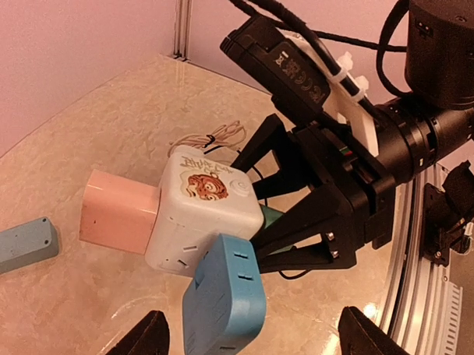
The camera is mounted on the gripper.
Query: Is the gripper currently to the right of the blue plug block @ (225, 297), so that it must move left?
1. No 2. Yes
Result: 2
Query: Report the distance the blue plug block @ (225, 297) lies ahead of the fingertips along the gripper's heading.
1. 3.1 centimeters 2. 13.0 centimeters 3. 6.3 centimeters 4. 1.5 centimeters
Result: 4
